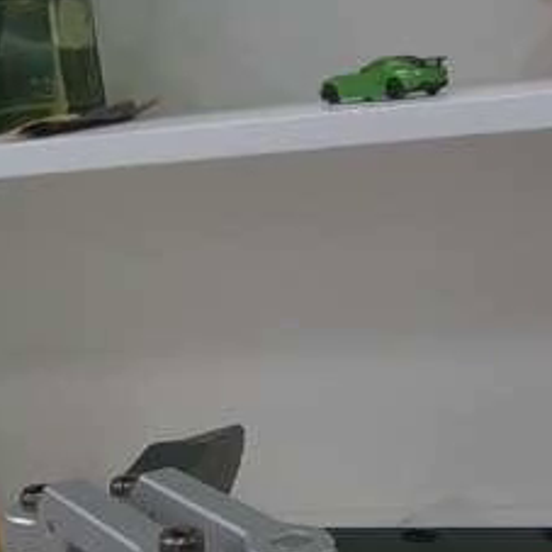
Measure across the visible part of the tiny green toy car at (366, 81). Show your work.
Physical size ≈ 7.9 cm
Opposite edges: (321, 86), (449, 72)
Apparent size = √((449 - 321)² + (86 - 72)²) = 129 px
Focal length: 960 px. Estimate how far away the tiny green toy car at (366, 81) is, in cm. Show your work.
Distance = focal length · physical size / apparent size = 960 · 7.9 / 129 = 58.8 cm
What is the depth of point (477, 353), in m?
0.751
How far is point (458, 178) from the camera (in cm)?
72.6
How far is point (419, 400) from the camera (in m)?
0.766
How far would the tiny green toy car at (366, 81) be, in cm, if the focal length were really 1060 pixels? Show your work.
Distance = focal length · physical size / apparent size = 1060 · 7.9 / 129 = 64.9 cm
